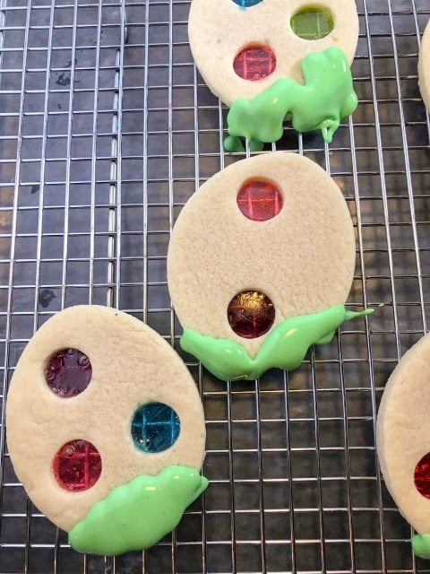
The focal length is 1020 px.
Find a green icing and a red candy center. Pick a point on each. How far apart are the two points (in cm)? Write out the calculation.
Green icing: at (271, 348), depth ~ 35.8 cm
Red candy center: at (251, 314), depth ~ 36.5 cm
Offset across the image ~ 1.4 cm
Depth offset = 36.5 - 35.8 = 0.7 cm
Total distance = sqrt(offset across the image**2 + depth offset**2) = sqrt(1.4**2 + 0.7**2) = 1.6 cm
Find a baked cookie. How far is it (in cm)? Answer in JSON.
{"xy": [105, 430], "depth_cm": 35.5}
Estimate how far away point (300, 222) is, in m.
0.37
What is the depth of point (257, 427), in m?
0.37
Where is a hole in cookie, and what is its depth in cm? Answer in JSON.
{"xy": [77, 465], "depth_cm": 35.6}
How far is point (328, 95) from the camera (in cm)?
38.2
